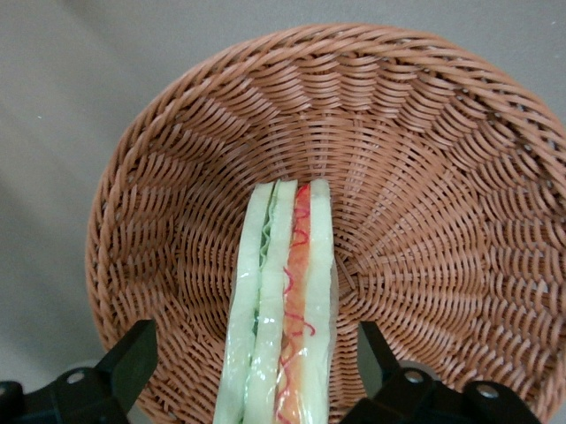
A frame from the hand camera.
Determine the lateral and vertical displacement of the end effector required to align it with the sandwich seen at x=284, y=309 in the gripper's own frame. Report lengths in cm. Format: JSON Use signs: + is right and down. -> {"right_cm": 1.2, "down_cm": -0.7}
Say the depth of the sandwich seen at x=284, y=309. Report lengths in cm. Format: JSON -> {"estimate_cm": 16.6}
